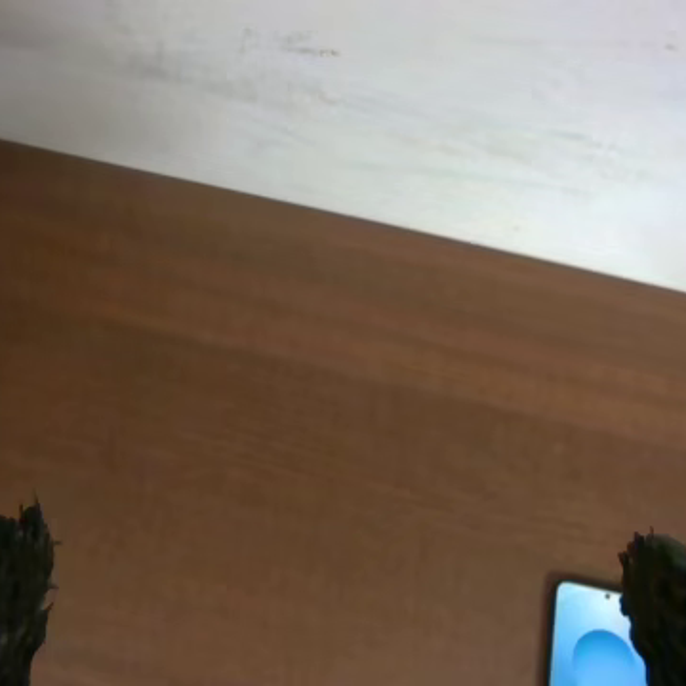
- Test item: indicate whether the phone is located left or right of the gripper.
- Right
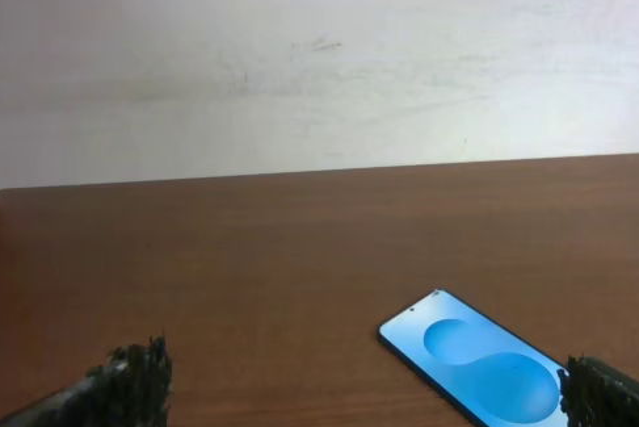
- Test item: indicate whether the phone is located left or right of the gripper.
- Right
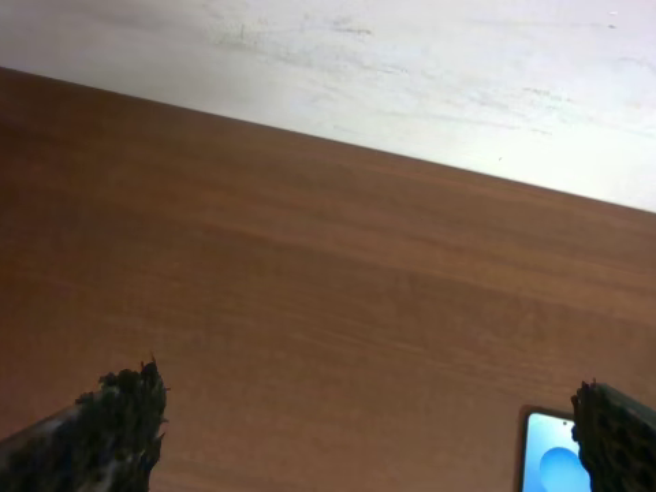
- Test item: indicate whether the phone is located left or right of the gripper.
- Right
